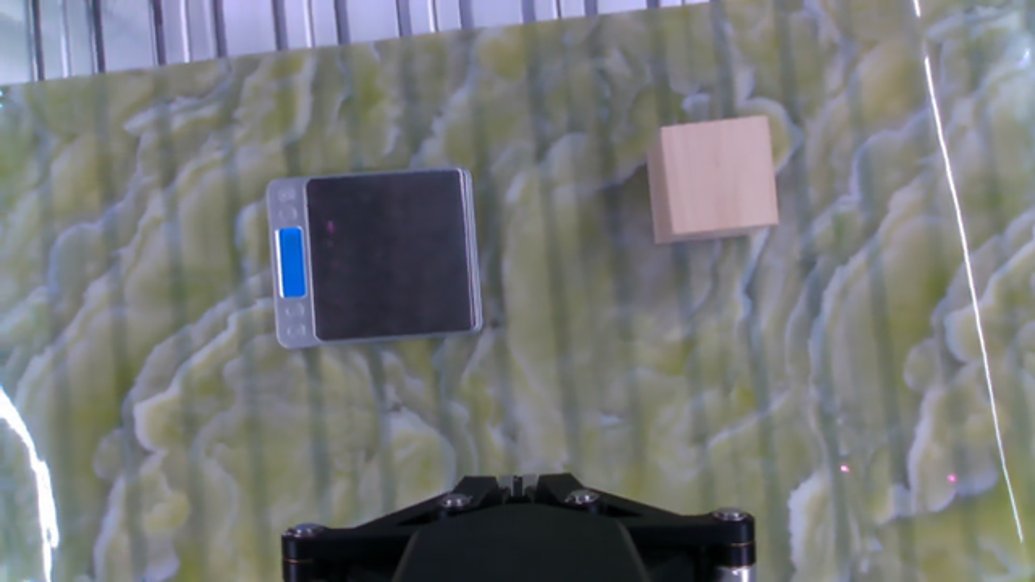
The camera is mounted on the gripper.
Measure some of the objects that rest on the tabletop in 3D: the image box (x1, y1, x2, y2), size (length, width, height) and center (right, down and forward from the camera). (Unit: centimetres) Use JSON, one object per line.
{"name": "wooden cube", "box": [648, 116, 778, 242], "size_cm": [6.4, 6.3, 5.9], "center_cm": [11.0, -6.1, 43.4]}
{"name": "digital pocket scale", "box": [267, 168, 482, 348], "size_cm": [12.7, 10.2, 1.6], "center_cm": [-8.9, -2.1, 45.9]}

